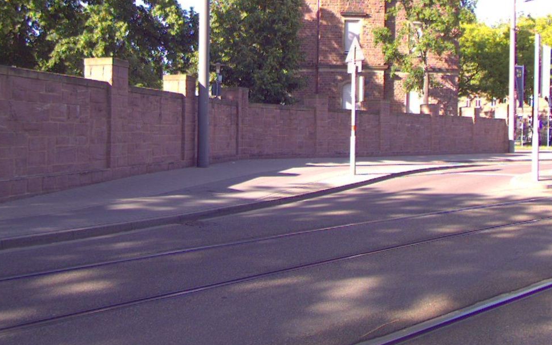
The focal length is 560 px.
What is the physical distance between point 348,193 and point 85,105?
610cm

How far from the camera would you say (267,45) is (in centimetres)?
2573

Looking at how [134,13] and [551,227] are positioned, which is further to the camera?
[134,13]

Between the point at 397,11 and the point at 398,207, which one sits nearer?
the point at 398,207

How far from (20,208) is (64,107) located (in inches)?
121

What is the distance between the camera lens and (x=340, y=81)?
4419cm

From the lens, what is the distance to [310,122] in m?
24.6

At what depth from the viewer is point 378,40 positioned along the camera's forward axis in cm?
4011

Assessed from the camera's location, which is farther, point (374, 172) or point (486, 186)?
point (374, 172)

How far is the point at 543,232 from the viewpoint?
8.78m

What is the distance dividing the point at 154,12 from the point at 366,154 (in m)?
17.9

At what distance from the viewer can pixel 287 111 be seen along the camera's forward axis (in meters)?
23.3

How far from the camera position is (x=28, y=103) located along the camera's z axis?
9921 millimetres

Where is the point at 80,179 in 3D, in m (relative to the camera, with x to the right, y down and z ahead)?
(-4.12, 0.17, 11.48)

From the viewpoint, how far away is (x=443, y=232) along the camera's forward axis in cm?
859

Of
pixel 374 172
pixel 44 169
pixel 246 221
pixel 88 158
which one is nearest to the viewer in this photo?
pixel 246 221

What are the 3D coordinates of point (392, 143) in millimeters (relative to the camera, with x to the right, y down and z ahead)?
(5816, -1444, 29336)

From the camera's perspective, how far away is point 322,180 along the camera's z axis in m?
14.4

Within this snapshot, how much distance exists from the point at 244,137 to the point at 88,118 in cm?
1028

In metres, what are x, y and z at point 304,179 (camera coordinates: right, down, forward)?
(0.69, 0.15, 14.29)

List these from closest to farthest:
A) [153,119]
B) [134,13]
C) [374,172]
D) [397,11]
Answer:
[153,119] < [374,172] < [134,13] < [397,11]

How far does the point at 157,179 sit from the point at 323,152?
44.1 ft

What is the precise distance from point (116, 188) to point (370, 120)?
18.8 m
